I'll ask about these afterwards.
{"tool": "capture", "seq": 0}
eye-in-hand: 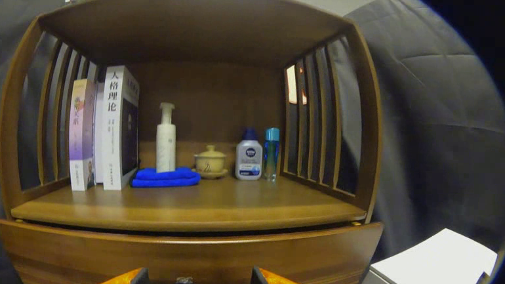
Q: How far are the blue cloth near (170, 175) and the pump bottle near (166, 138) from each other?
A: About 10.5cm.
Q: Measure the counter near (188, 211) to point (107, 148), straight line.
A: About 20.9cm.
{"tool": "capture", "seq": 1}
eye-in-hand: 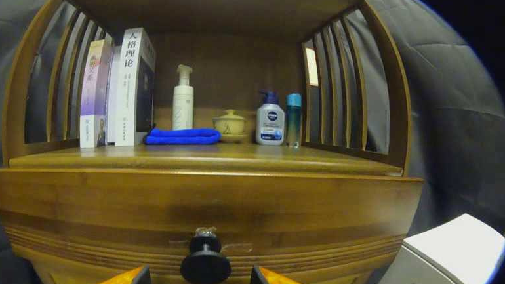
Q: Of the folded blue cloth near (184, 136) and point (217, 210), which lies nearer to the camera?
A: Point (217, 210).
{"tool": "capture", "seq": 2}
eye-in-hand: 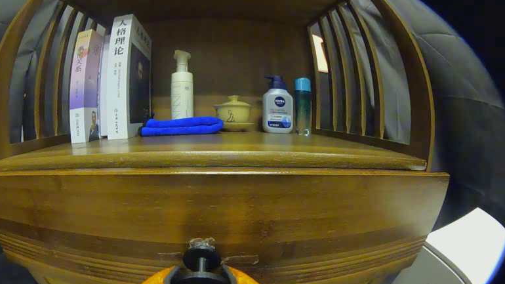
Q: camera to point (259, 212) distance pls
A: About 14.1cm.
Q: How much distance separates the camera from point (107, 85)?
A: About 27.5cm.
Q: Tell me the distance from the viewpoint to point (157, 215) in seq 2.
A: About 12.7cm.
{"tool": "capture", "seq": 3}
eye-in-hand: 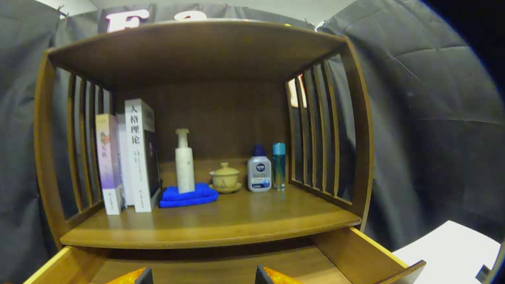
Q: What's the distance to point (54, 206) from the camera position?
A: About 21.9cm.
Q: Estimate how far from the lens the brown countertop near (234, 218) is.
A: About 36.4cm.
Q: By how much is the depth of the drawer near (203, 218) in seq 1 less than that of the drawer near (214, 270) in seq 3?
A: 16.9cm.
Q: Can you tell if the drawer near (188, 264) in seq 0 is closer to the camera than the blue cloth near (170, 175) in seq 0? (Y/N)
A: Y.
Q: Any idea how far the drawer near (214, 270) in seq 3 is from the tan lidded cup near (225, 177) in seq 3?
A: About 26.7cm.
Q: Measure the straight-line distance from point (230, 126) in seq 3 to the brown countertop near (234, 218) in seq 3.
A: About 35.8cm.
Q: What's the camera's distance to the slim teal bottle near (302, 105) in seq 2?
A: About 46.6cm.
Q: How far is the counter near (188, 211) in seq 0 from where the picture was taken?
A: About 25.2cm.
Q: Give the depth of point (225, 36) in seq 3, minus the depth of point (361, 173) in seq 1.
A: 11.2cm.
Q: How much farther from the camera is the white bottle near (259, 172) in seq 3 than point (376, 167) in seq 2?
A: 36.2cm.
